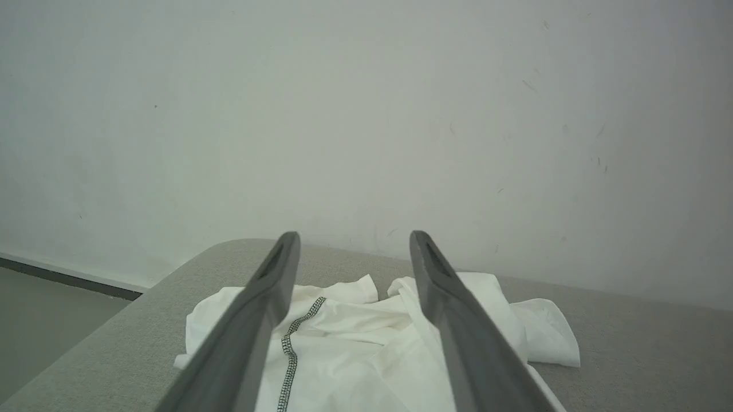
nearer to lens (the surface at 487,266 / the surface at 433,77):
surface at 433,77
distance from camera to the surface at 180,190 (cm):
66.5
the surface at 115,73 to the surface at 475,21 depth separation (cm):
12.0
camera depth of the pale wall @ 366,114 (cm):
55.1
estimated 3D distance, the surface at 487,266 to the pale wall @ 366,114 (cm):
40.9
